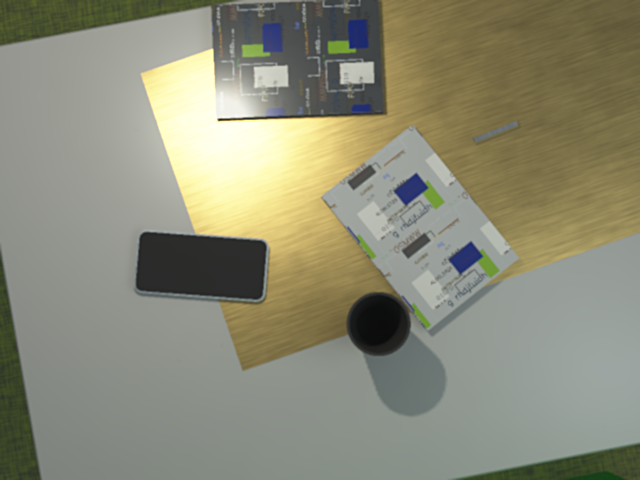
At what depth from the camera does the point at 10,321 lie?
8.135 ft

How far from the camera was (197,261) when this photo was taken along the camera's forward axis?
153.2 centimetres

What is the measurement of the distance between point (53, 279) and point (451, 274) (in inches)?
17.33

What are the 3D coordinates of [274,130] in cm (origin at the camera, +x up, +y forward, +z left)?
(12.2, 155.2, 5.1)

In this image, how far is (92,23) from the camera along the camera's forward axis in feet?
8.267

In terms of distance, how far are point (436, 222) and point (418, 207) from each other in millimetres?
26

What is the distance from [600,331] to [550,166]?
0.627 feet

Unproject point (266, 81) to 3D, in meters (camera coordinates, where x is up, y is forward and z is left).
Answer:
(0.176, 1.541, 0.059)

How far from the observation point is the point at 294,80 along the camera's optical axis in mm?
1541

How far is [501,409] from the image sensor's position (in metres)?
1.529

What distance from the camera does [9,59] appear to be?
155.8cm

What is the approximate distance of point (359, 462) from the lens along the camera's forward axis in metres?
1.525

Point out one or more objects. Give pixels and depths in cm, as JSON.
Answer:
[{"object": "cup", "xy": [378, 324], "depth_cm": 153.2}]

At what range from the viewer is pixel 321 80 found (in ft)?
5.057

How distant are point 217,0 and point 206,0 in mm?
20
